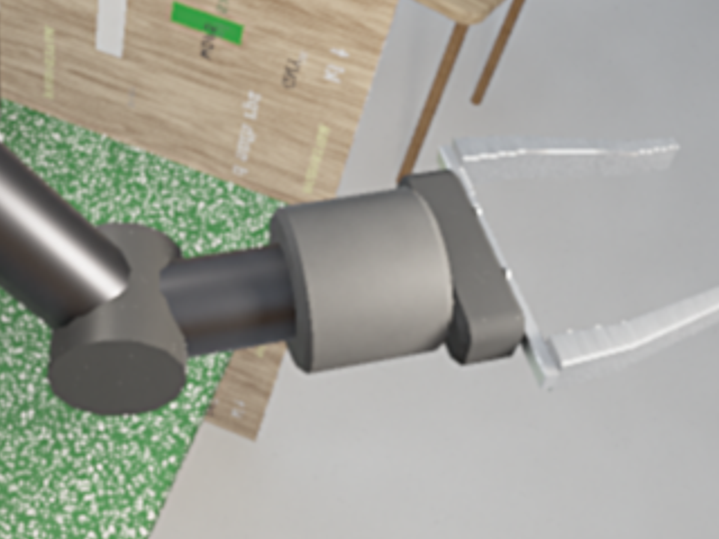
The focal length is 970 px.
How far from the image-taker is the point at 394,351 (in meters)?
0.41

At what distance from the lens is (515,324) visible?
0.40 meters

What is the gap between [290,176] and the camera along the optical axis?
1.18 meters

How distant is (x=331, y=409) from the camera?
1.70 metres

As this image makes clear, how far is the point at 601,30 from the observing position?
2.71m

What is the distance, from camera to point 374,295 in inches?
15.18

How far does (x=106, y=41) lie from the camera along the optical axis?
110.6cm

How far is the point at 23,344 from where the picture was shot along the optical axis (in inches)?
26.23
